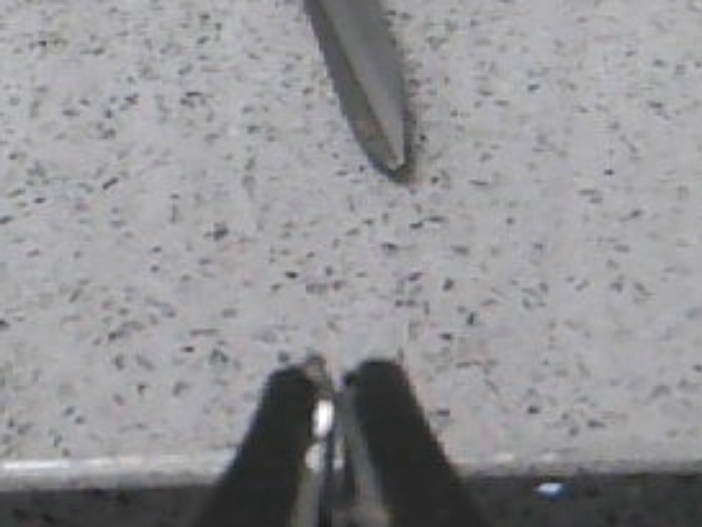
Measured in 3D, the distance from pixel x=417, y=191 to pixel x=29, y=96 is 2.8 inches.
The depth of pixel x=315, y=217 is 7.9 inches.
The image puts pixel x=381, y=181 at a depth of 8.1 inches.
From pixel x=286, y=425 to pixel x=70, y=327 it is 3.5 inches.
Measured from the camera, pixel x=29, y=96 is 8.7 inches away.
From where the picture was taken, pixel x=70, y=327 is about 7.2 inches away.
